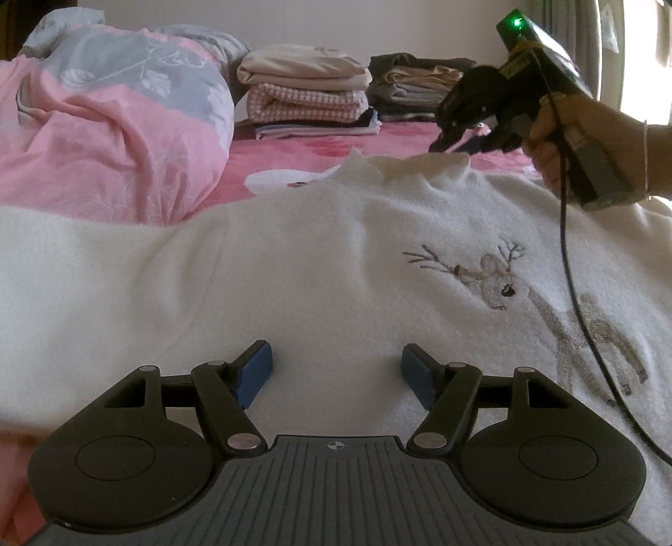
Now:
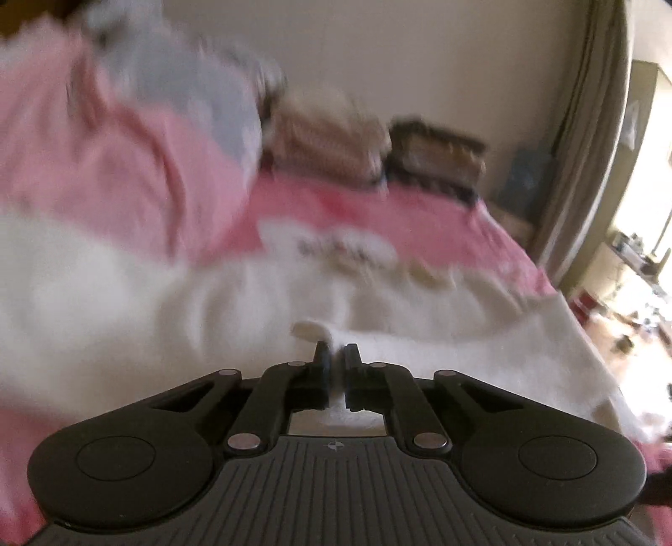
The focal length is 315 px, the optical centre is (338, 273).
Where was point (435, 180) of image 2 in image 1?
[430, 109]
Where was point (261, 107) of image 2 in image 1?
[226, 74]
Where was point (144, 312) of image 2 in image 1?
[113, 287]
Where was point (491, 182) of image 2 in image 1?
hidden
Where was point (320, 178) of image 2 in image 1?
[306, 128]
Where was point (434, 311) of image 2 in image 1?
[466, 217]
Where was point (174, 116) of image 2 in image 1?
[128, 93]
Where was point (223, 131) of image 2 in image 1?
[185, 96]
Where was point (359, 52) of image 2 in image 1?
[319, 13]
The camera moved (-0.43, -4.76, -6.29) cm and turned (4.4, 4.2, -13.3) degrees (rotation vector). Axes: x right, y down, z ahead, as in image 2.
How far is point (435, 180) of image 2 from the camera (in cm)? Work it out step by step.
Same point in image 1: (430, 109)
Lens distortion: too large to triangulate
Depth ≈ 75.3 cm
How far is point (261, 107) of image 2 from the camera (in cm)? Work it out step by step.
Same point in image 1: (226, 74)
Lens distortion: too large to triangulate
Depth ≈ 56.2 cm
